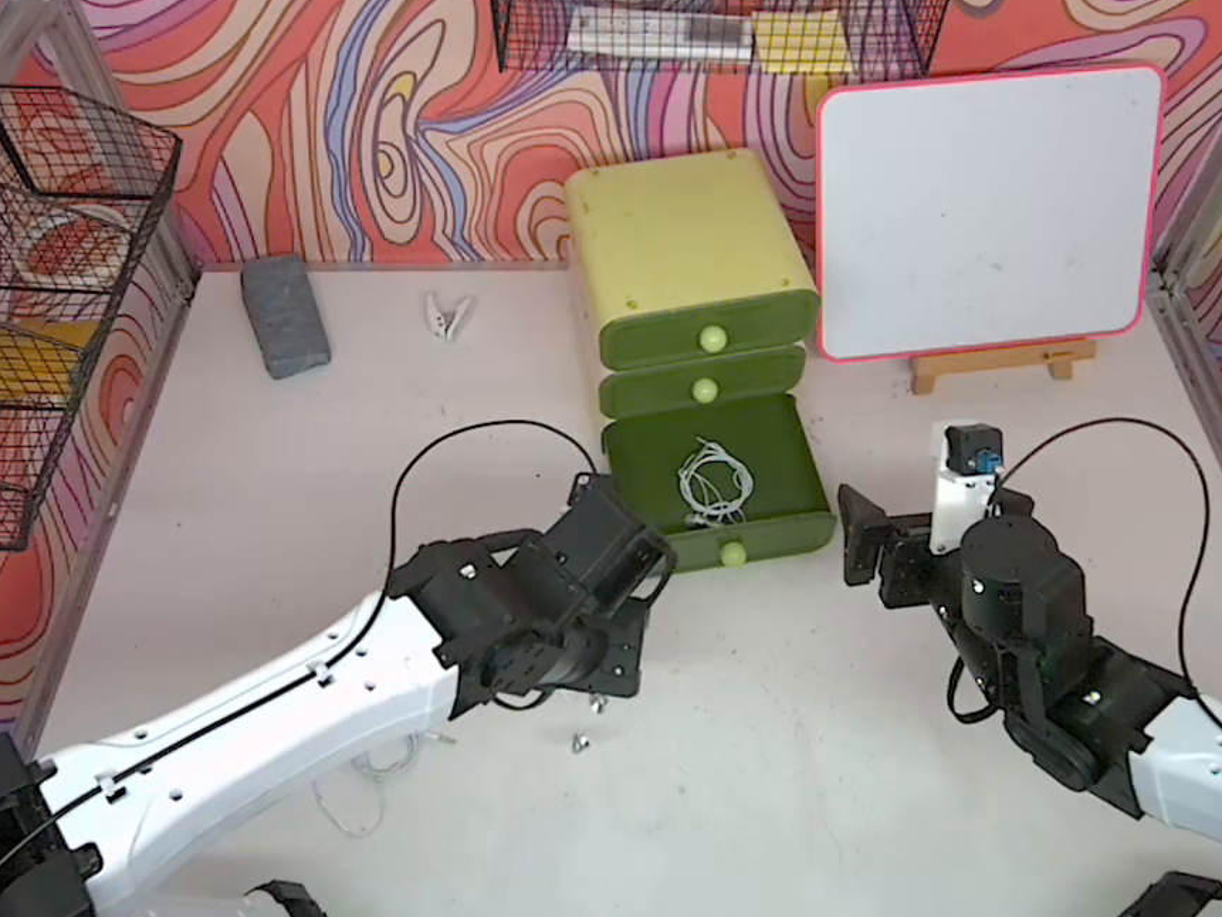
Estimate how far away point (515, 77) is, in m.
1.079
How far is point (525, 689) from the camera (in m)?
0.573
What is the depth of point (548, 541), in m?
0.605
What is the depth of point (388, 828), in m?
0.841
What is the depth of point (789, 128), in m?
1.126
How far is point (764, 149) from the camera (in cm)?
114.9
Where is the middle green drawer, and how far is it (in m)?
(667, 389), 0.962 m
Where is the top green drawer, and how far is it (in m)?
(731, 325), 0.906 m
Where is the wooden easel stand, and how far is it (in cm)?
(1059, 358), 107.8 cm
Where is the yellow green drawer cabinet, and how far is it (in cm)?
(703, 237), 94.3 cm
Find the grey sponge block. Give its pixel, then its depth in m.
(291, 335), 1.133 m
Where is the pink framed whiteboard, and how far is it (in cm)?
(977, 212), 103.1 cm
